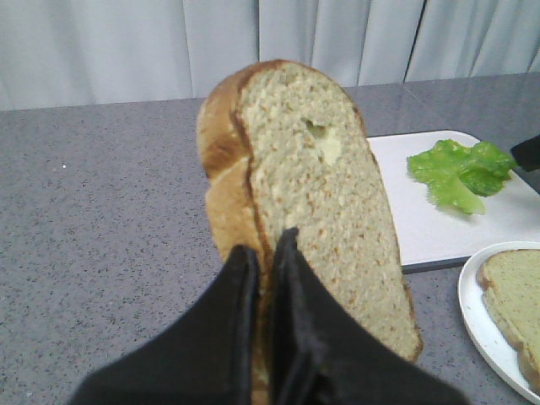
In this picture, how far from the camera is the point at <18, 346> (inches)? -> 13.7in.
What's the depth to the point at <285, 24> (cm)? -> 67.0cm.
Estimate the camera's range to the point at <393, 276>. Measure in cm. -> 18.6cm.
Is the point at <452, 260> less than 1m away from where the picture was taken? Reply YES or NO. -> YES.
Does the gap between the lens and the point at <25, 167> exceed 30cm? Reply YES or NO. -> YES.
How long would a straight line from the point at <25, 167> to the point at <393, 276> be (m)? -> 0.524m.
